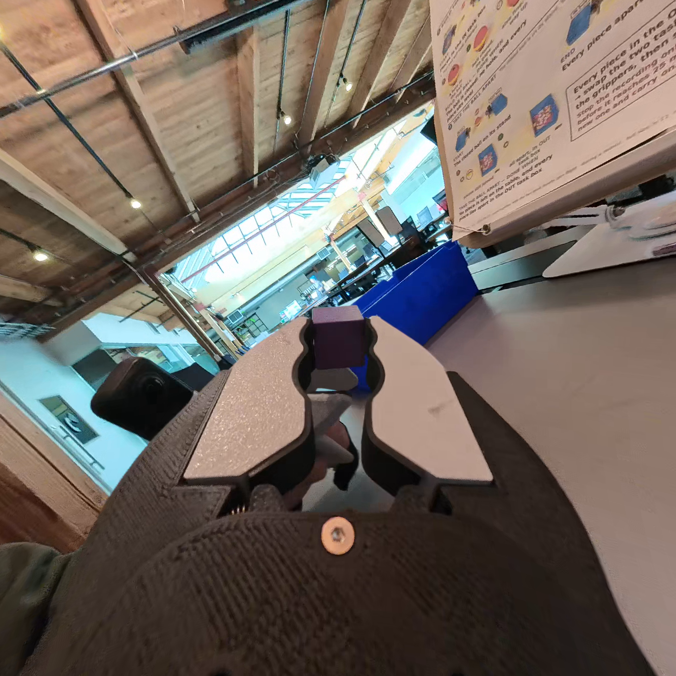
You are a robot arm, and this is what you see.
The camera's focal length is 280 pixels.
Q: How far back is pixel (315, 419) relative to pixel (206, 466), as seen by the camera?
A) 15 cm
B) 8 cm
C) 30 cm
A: B
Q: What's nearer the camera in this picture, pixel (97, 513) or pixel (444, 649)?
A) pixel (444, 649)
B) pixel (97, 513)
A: A
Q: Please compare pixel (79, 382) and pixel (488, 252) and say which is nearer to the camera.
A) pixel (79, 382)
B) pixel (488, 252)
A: B
